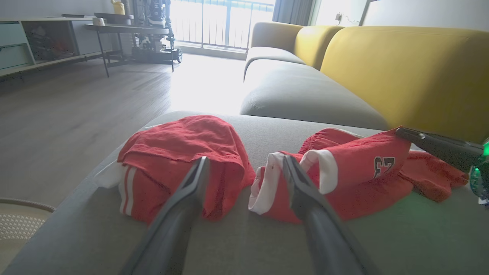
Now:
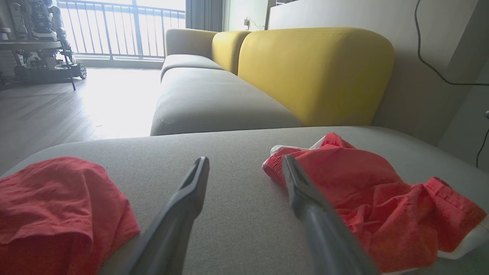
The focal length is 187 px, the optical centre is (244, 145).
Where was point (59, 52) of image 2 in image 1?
[165, 37]
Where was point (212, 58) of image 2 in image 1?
[294, 52]
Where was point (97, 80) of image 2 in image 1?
[190, 64]
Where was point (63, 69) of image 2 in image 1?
[166, 52]
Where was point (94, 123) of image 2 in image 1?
[186, 101]
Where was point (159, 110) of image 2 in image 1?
[251, 95]
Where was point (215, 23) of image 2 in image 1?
[301, 17]
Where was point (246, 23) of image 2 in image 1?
[338, 18]
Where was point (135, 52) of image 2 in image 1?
[222, 43]
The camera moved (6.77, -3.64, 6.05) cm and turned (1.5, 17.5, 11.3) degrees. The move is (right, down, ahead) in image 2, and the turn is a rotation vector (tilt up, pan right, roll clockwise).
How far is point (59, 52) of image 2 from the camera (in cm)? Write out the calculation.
Same point in image 1: (165, 37)
Lens distortion: too large to triangulate
Depth ≈ 206.7 cm
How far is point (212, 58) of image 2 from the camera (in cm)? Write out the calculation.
Same point in image 1: (294, 52)
Lens distortion: small
Without the rotation = (294, 52) rotated by (-1.5, -17.5, -11.3) degrees = (218, 58)
Shift in x = 218 - 212 = 6 px, too small to triangulate
Depth ≈ 251.6 cm
